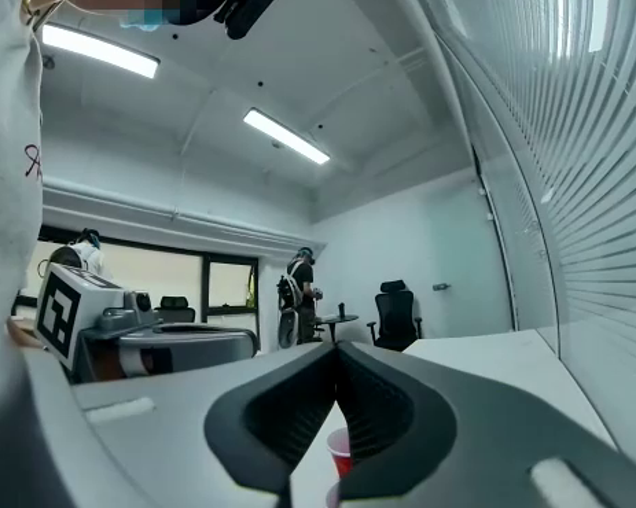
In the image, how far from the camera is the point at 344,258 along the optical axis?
374.7 centimetres

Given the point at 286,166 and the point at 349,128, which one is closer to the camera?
the point at 349,128

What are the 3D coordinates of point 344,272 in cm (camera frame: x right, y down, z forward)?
(46.6, 33.6, 371.2)

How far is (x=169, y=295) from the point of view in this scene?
2.748m

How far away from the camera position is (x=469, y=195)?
2.311 metres

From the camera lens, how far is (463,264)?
7.555 feet

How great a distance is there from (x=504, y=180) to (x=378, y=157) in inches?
120.33

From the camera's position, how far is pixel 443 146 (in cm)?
263.9

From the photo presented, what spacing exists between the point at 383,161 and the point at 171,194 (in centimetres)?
345.9

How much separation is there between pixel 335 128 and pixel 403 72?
4.318 ft

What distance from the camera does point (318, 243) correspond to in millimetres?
4007

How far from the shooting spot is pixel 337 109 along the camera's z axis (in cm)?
255.0

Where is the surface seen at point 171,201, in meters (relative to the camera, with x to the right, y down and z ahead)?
(-2.064, -0.705, 2.572)

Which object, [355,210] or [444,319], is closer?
[444,319]

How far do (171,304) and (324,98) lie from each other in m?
3.407

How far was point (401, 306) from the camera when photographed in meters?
2.678

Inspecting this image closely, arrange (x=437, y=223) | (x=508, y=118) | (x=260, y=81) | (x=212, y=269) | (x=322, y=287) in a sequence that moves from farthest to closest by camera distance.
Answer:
1. (x=322, y=287)
2. (x=212, y=269)
3. (x=437, y=223)
4. (x=260, y=81)
5. (x=508, y=118)

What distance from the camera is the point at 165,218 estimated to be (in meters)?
2.334

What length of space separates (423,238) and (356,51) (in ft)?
8.384

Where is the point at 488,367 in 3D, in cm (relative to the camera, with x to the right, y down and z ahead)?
(54.7, 38.6, 51.0)

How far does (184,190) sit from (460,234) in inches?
153.89

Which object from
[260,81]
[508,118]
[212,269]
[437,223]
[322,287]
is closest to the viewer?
[508,118]

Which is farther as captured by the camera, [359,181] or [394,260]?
[359,181]
